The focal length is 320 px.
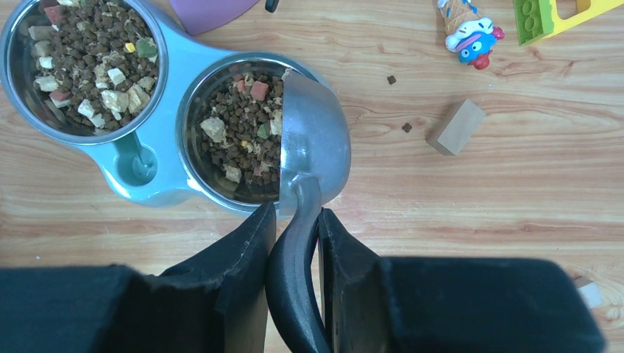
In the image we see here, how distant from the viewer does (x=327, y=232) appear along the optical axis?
108 mm

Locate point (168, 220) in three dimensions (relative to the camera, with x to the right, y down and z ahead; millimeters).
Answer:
(-140, 45, 314)

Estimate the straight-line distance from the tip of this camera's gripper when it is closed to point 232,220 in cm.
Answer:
18.3

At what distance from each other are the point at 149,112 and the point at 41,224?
17.6cm

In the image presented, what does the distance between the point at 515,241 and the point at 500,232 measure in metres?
0.02

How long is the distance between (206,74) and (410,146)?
205 mm

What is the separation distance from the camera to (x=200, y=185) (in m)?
0.26

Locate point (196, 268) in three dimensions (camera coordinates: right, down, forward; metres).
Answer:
(-0.028, 0.023, 0.077)

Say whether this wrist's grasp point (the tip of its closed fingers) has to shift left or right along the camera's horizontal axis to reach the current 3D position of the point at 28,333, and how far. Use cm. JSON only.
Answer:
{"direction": "left", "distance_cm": 2.1}

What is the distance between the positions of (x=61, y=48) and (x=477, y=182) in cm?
39.8

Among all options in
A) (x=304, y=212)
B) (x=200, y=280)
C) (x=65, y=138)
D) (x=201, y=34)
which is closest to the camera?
(x=200, y=280)

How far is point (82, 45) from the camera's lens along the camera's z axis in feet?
0.85

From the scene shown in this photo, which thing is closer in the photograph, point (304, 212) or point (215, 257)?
point (215, 257)

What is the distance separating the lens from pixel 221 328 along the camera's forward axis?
0.06 meters

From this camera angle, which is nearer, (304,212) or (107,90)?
(304,212)

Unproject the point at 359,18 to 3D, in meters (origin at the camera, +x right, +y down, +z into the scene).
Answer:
(0.051, -0.157, 0.315)

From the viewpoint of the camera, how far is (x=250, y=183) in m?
0.29

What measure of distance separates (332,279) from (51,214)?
0.36 meters

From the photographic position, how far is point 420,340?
0.096 feet

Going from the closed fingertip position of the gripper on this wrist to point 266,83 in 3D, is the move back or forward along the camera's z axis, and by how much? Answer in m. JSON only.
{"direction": "forward", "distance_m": 0.126}

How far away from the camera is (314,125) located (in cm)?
16.2

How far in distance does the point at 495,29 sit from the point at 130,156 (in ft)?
1.14

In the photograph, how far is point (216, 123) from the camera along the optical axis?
268 millimetres

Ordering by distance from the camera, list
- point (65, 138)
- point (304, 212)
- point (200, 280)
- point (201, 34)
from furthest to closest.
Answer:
point (201, 34) → point (65, 138) → point (304, 212) → point (200, 280)

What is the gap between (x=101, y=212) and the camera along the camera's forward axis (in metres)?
0.31

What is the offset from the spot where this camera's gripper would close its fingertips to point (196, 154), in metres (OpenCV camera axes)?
(-0.090, -0.036, 0.120)

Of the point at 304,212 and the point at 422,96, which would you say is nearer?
the point at 304,212
